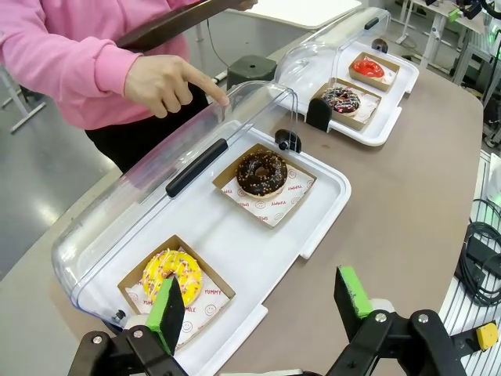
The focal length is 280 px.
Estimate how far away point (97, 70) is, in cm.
31.8
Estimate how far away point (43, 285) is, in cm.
128.0
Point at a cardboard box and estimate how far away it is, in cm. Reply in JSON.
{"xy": [390, 66], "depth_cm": 74.1}
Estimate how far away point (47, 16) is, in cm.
33.0
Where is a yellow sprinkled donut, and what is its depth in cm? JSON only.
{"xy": [166, 262], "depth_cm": 41.5}
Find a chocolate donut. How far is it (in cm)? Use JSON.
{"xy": [261, 171], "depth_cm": 51.3}
